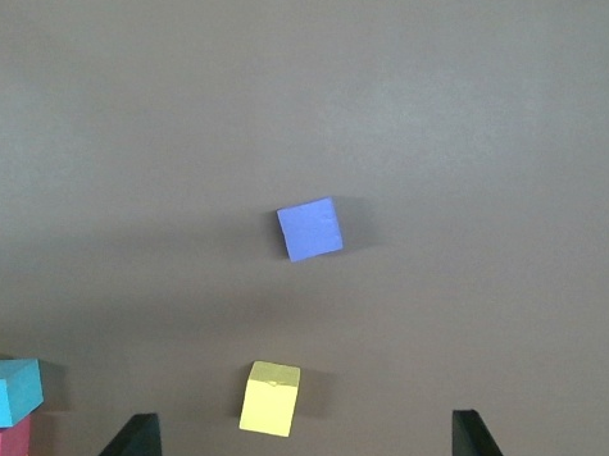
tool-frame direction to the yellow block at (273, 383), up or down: down
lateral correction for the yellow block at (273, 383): 6.2 cm left
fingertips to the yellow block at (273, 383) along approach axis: 39.1 cm
